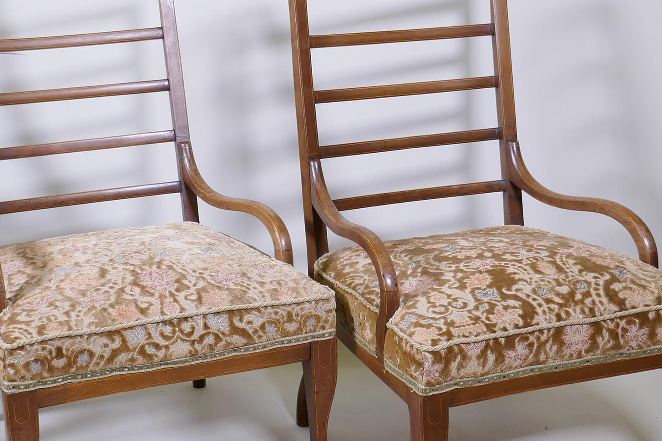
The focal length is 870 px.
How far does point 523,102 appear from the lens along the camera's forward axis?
2.72 meters

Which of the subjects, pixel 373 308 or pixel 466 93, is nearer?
pixel 373 308

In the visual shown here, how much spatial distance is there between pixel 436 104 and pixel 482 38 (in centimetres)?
23

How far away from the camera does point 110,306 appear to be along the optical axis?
1479 millimetres

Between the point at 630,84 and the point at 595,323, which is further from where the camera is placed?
the point at 630,84

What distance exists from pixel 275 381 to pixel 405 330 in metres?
0.92

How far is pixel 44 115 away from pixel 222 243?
854 millimetres

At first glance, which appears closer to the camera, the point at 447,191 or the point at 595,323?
the point at 595,323

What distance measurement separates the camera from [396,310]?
154 centimetres

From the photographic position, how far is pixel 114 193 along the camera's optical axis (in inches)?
79.2

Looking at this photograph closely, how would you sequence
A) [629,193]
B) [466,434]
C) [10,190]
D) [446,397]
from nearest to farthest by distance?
1. [446,397]
2. [466,434]
3. [10,190]
4. [629,193]

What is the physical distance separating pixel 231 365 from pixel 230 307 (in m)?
0.12

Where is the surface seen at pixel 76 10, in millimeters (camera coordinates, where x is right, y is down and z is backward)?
(-680, -560, -2311)

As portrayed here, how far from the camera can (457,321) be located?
1.46 metres

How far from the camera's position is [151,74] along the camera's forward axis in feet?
7.91

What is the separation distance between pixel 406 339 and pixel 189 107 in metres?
1.23

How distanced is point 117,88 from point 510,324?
105 cm

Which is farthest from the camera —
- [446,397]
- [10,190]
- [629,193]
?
[629,193]

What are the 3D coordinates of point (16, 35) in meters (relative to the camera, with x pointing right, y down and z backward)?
(-0.83, -0.49, -2.28)

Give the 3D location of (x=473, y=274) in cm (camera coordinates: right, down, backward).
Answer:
(26, 10, -158)

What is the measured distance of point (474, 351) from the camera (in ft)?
4.77

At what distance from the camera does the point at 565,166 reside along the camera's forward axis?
2803mm

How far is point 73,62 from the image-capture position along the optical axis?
2339 mm
